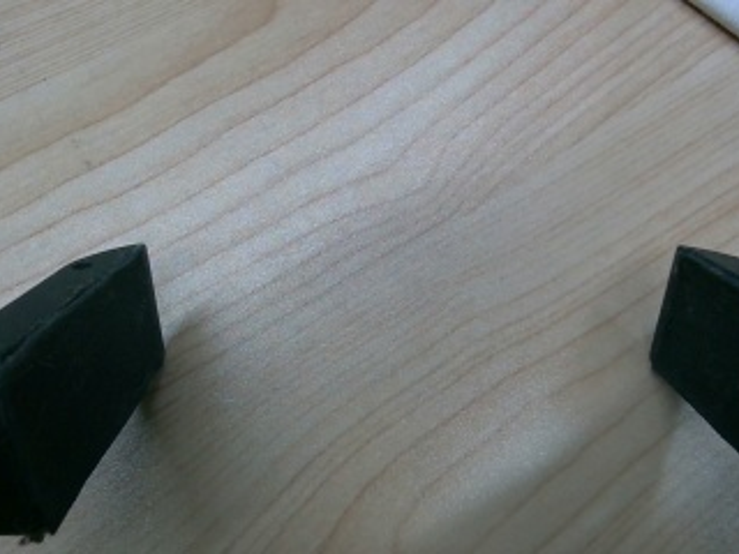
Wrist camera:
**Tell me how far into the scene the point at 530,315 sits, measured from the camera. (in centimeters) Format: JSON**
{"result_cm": 9.9}

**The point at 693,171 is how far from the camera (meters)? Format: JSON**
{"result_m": 0.111}

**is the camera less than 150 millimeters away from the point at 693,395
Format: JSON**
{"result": true}

